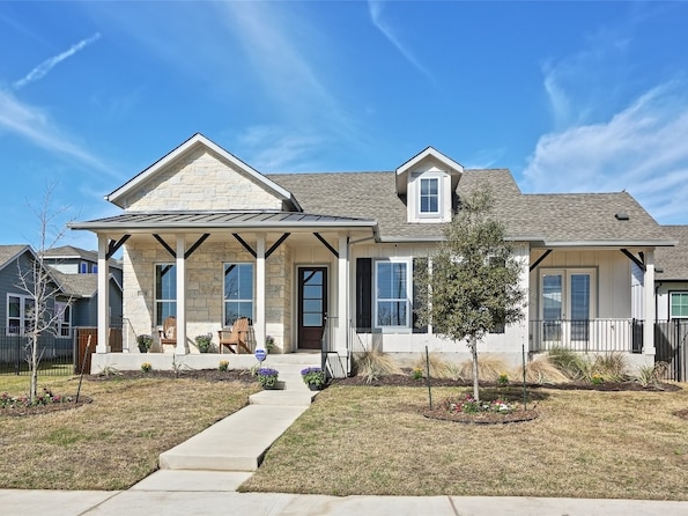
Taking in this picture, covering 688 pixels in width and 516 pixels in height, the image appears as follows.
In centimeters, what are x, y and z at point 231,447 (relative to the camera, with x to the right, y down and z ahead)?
(-139, 233, 746)

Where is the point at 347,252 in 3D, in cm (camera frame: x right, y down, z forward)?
(8, -13, 1462)

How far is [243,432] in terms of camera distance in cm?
847

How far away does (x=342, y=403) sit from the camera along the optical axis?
1088cm

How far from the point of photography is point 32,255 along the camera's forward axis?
77.1 ft

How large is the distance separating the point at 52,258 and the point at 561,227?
1068 inches

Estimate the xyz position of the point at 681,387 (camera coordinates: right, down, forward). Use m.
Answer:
(7.47, 2.85, 13.35)

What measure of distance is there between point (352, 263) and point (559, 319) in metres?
5.80

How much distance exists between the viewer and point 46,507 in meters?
5.45

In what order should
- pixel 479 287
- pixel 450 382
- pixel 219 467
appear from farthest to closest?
pixel 450 382 → pixel 479 287 → pixel 219 467

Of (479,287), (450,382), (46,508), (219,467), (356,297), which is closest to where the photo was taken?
(46,508)

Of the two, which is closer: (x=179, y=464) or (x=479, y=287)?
(x=179, y=464)

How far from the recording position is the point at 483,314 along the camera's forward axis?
996 cm

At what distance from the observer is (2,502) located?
558 centimetres

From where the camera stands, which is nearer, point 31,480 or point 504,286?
point 31,480

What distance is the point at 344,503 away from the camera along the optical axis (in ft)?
18.1

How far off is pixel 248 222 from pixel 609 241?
361 inches

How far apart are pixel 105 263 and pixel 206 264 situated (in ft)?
8.18

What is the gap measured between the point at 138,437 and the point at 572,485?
17.8ft

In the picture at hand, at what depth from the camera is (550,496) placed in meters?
5.70

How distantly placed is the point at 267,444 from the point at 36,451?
9.17 feet

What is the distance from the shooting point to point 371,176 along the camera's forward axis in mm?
20108
